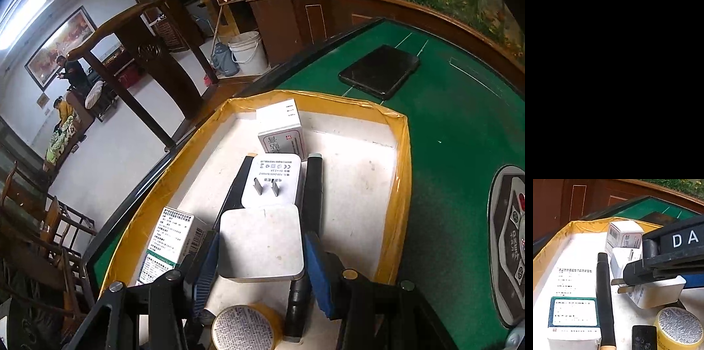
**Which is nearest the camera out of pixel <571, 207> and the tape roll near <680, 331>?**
It looks like the tape roll near <680, 331> is nearer.

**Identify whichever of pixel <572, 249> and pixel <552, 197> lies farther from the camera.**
Pixel <552, 197> sits farther back.

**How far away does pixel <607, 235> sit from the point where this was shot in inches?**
It's about 10.2 inches away.

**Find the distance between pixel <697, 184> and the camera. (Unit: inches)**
Estimated at 48.4 inches.

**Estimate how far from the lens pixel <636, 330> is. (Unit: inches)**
Around 5.0 inches.

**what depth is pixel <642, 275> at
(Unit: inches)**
5.7 inches from the camera.

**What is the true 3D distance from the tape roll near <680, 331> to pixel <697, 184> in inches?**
It comes to 54.3 inches.

